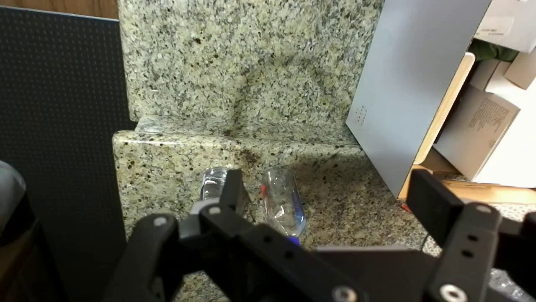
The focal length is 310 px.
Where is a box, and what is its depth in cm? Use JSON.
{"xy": [486, 143], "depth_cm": 51.1}
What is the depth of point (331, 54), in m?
0.603
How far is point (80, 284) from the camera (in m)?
2.095
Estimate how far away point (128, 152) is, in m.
0.530
